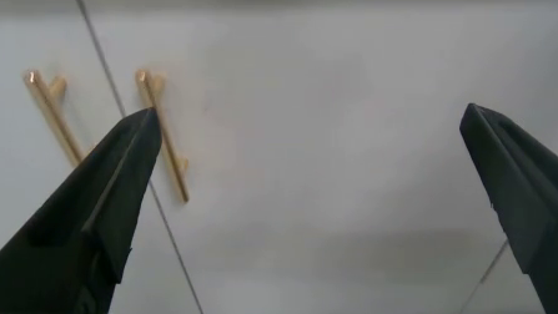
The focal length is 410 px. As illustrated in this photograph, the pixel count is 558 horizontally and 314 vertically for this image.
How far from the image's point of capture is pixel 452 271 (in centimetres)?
55.3

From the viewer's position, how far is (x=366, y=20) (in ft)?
0.89

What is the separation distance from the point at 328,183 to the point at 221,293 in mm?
284

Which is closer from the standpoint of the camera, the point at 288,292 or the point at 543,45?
the point at 543,45

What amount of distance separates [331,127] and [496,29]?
0.14 metres

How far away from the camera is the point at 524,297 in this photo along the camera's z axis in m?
0.63

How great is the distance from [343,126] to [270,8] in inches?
4.94

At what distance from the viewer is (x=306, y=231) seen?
1.543 feet

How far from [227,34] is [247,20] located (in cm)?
1.8

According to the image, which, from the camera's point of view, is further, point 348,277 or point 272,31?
point 348,277

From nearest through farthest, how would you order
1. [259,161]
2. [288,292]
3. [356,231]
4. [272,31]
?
[272,31]
[259,161]
[356,231]
[288,292]

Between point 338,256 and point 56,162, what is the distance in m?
0.34

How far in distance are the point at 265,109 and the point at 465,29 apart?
16.0cm

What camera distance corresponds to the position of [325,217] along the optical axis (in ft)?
1.47

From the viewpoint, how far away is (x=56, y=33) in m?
0.27

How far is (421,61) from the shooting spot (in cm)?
29.8

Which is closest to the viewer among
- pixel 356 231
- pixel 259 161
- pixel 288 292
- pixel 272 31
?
pixel 272 31

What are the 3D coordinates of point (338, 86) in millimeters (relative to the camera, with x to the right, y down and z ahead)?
(47, -55, 315)

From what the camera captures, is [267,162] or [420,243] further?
[420,243]

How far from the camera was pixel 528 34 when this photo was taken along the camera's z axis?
28.2cm

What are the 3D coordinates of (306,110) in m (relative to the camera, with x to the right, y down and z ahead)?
(0.023, -0.039, 0.332)

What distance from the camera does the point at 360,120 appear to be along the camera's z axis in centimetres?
34.1

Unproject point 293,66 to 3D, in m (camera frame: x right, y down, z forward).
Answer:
(0.012, -0.068, 0.300)
